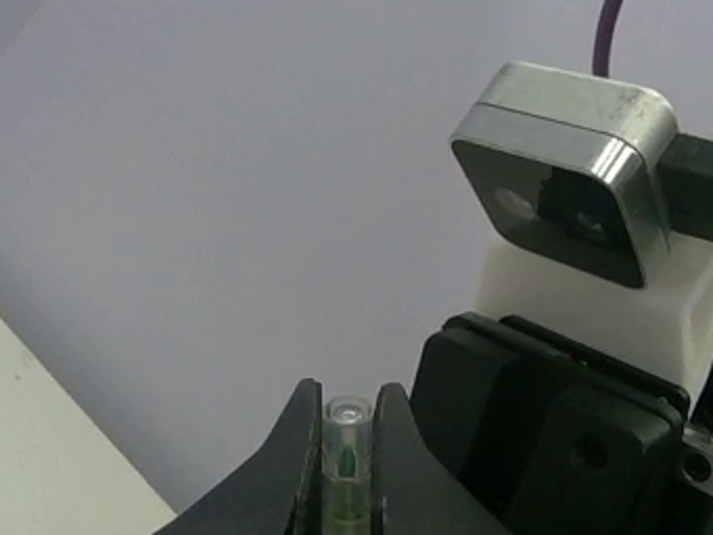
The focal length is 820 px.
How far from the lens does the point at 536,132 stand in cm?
16.3

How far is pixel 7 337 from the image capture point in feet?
2.669

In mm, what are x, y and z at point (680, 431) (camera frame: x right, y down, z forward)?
(66, 33, 160)

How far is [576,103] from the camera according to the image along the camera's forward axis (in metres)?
0.163

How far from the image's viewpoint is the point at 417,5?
0.816m

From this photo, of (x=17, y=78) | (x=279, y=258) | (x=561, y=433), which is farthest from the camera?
(x=17, y=78)

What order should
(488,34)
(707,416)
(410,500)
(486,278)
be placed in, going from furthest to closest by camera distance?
(488,34), (707,416), (486,278), (410,500)

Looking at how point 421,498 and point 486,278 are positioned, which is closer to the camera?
point 421,498

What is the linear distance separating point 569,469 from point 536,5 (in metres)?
0.699

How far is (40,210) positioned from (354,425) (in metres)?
0.879

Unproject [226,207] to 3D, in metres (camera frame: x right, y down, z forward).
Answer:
(-0.135, -0.061, 0.864)

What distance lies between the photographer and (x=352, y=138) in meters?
0.830

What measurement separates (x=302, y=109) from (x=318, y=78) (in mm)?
36

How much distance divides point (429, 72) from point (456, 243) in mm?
171

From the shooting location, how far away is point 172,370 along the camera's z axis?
872 mm

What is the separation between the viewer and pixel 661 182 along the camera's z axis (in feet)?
0.508

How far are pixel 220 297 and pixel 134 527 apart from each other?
0.784 m

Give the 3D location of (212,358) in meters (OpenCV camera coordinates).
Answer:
(-0.151, 0.096, 0.860)

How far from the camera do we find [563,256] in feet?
0.590

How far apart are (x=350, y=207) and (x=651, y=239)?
670 millimetres

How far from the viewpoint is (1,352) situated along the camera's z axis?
78.5cm

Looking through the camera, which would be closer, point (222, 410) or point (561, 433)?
point (561, 433)

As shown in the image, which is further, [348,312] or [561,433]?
[348,312]
